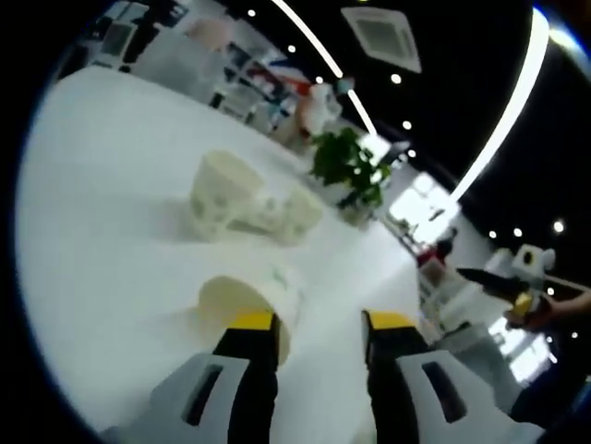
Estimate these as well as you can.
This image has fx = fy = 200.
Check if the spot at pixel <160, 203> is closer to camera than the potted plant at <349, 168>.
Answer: yep
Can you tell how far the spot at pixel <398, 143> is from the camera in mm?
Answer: I'd say 2124 millimeters.
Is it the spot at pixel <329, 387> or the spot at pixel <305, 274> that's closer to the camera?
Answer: the spot at pixel <329, 387>
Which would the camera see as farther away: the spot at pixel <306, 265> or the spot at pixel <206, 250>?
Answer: It's the spot at pixel <306, 265>.
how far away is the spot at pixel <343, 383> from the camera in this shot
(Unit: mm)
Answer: 164 millimeters from the camera.
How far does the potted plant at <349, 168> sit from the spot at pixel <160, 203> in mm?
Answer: That's roughly 650 millimeters.
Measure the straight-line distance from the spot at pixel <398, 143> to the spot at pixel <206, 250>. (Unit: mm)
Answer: About 2483 millimeters.
